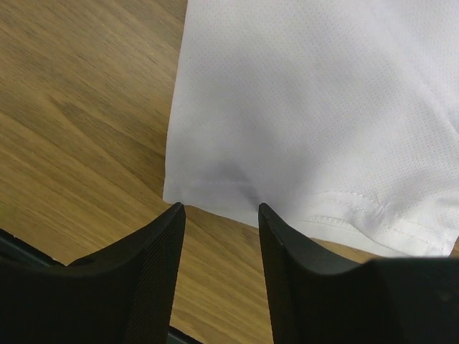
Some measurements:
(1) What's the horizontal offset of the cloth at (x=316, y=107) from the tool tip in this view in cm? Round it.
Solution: 5 cm right.
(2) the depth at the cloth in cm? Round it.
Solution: About 13 cm.
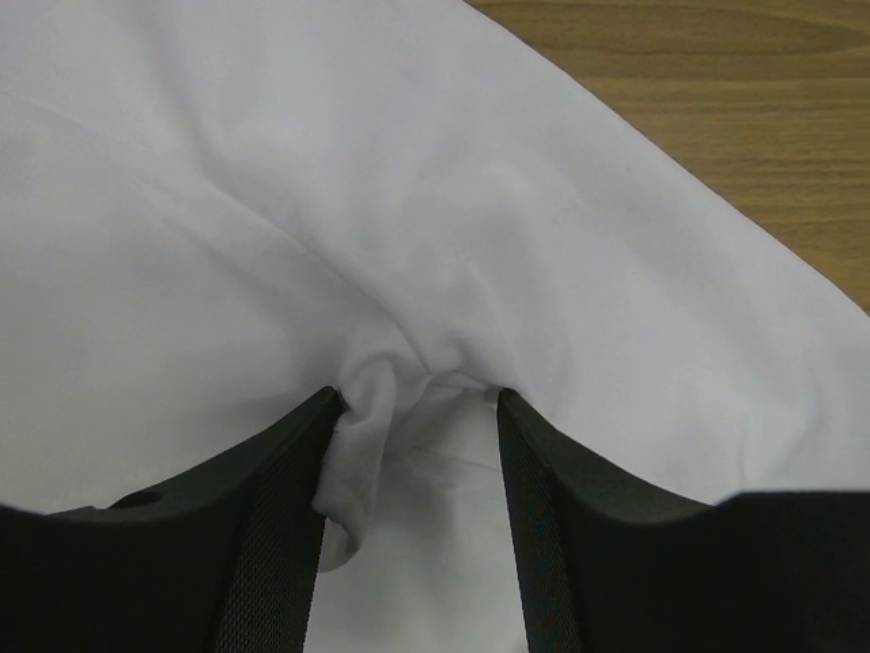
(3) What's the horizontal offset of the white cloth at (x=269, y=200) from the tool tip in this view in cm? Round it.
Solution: 4 cm left.
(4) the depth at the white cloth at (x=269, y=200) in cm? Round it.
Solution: About 14 cm.
